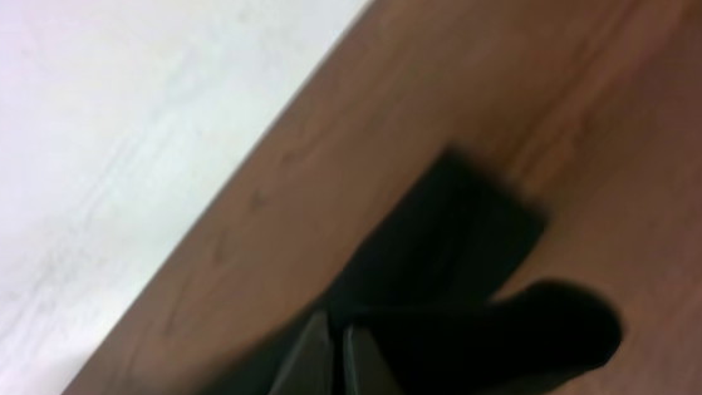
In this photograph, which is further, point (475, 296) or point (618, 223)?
point (475, 296)

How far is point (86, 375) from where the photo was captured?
0.67 m

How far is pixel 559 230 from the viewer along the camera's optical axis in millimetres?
333

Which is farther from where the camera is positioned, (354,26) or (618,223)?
(354,26)

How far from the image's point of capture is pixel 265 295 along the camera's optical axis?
495 millimetres

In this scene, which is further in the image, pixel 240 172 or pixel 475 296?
pixel 240 172

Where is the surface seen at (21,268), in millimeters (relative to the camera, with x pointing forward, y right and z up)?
(527, -439, -96)

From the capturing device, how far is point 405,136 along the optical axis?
1.477 ft

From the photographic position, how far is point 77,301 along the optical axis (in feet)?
1.97

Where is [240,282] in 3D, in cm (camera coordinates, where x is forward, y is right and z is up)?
(52.6, -14.4, -11.1)

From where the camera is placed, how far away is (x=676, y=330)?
274 mm

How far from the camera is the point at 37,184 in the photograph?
1.552 ft

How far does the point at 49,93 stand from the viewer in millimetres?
425

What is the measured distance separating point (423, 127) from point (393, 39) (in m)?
0.14

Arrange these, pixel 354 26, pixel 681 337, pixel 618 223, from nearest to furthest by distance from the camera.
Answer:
pixel 681 337
pixel 618 223
pixel 354 26

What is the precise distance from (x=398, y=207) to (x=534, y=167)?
134mm

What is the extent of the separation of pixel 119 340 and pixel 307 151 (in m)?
0.45

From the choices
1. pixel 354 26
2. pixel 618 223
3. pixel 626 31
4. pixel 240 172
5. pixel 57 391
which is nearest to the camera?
pixel 618 223

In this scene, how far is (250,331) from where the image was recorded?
49.0cm

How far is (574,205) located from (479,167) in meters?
0.09

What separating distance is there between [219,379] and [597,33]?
21.51 inches

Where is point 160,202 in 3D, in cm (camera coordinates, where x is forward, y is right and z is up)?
(57.4, -27.3, -0.7)

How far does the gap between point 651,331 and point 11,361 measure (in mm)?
811
